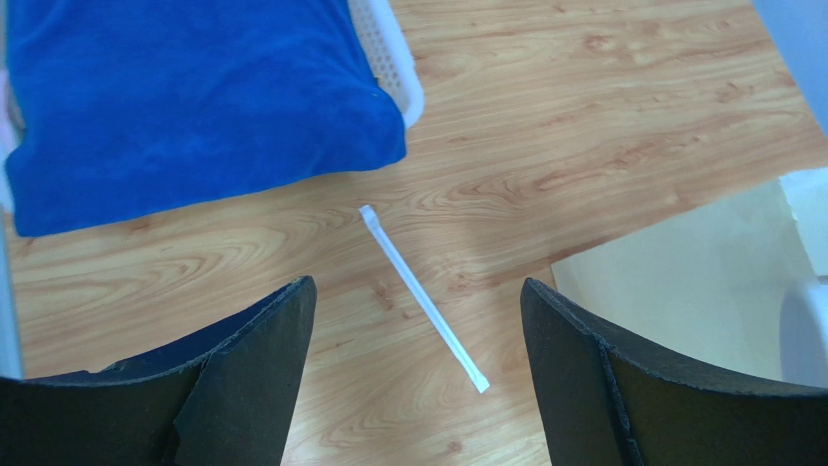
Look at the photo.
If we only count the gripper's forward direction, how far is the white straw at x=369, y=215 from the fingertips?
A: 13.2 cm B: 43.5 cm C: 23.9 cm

C

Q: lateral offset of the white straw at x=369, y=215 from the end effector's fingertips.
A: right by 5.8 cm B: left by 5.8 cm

B

